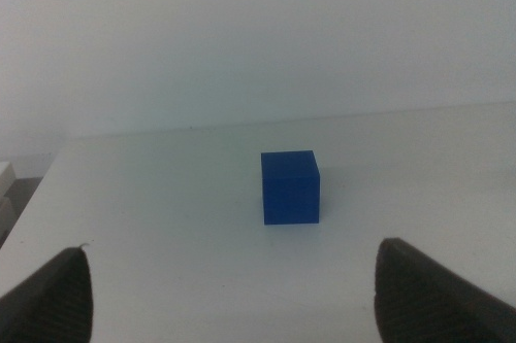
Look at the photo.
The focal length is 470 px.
Q: Operator question: is the blue cube on the right of the gripper?
1: Yes
2: No
A: 1
Q: How far ahead, along the approach direction, is the blue cube from the gripper fingers?
1: 101.9 centimetres
2: 14.6 centimetres
3: 28.0 centimetres
4: 53.4 centimetres
A: 3
